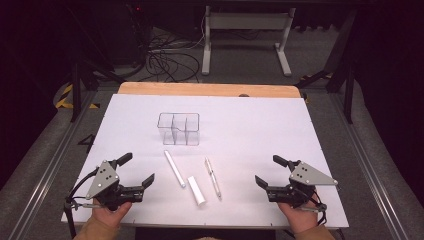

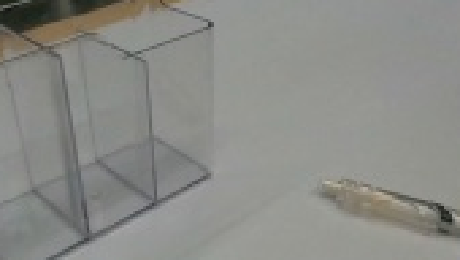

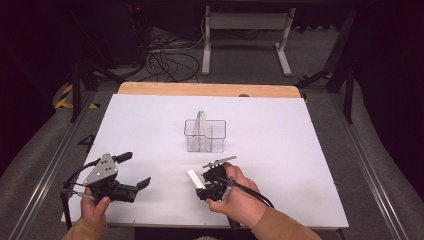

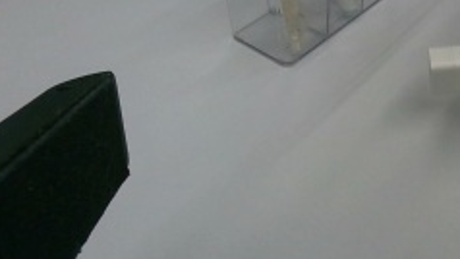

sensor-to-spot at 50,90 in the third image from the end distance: 23.5 centimeters
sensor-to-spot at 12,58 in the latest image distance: 33.4 centimeters
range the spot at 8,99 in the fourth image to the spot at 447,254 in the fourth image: 28.2 centimeters
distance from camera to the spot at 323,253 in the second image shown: 27.4 centimeters
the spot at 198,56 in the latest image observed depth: 30.4 centimeters
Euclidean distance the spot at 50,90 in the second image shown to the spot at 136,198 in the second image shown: 8.2 centimeters
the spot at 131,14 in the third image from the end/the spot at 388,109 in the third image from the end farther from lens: the spot at 388,109 in the third image from the end
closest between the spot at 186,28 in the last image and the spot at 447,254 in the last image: the spot at 447,254 in the last image
